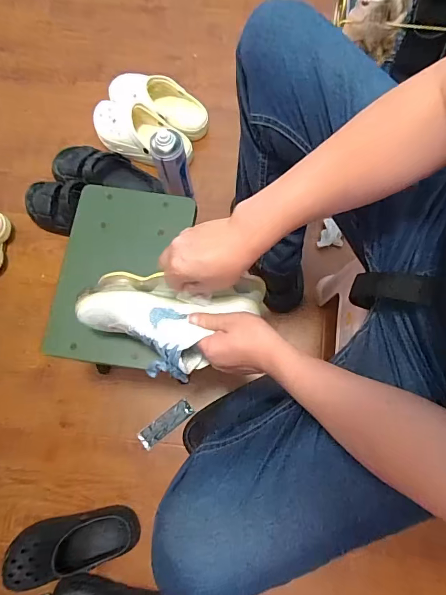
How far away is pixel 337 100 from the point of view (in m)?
0.489

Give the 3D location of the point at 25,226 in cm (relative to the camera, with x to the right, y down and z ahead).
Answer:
(-48.6, -17.4, 97.3)

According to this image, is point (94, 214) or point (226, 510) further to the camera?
point (94, 214)

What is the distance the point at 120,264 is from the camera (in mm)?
658

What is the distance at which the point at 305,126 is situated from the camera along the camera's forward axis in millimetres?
508

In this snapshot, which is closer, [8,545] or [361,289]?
[361,289]

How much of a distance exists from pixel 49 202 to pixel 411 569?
3.670 feet

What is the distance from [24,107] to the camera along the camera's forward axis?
3.524 feet

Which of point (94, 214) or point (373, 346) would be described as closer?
point (373, 346)

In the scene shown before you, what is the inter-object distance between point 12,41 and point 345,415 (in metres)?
1.325

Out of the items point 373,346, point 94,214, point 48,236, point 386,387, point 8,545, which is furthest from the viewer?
point 48,236

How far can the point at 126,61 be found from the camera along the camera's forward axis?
107.7 cm

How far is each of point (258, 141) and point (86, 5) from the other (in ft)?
3.053

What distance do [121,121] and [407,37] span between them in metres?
0.686

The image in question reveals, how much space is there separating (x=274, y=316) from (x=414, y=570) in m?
0.607

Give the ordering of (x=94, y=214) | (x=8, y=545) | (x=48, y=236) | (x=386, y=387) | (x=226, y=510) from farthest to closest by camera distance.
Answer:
(x=48, y=236) → (x=8, y=545) → (x=94, y=214) → (x=386, y=387) → (x=226, y=510)

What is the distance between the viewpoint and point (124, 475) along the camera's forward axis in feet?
2.657

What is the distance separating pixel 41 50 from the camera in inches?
43.73

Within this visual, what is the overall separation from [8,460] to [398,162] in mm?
895

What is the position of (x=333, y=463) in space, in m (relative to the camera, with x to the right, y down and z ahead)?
(0.113, 0.170, 0.385)

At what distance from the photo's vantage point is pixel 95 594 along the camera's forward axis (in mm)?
712

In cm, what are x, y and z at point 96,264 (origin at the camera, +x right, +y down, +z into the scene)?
(-21.2, -5.5, 65.5)

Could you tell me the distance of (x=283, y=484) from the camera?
1.219 feet
